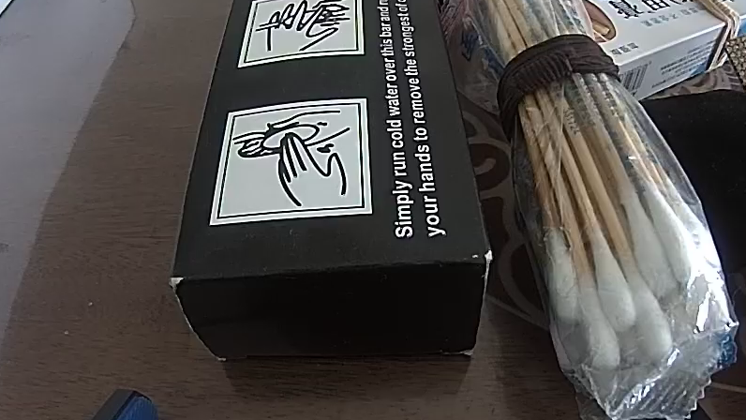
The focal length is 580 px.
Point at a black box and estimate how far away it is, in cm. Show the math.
Location: (335, 165)
Endpoints: (192, 166), (468, 159)
Size in the image = √((468 - 192)² + (166 - 159)²) = 276 px
Physical size ≈ 5.1 cm
Depth = focal length × physical size / size in the image = 580 × 5.1 / 276 = 10.7 cm
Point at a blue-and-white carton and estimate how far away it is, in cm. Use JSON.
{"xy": [691, 15], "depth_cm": 15.8}
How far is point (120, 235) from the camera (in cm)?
13.7
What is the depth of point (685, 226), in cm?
8.8
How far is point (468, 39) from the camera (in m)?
0.13
